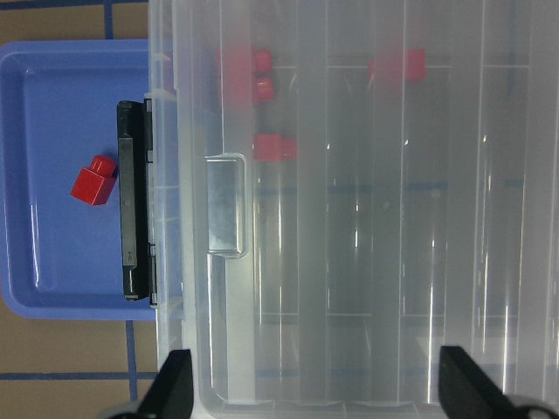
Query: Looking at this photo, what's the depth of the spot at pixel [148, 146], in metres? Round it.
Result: 0.33 m.
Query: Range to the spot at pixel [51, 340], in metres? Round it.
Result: 0.52 m.
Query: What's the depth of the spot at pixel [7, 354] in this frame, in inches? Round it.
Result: 21 in.
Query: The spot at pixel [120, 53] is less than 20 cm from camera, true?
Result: No.
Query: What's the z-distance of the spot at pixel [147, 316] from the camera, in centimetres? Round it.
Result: 50 cm.
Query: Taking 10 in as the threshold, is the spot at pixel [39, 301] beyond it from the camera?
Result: Yes.
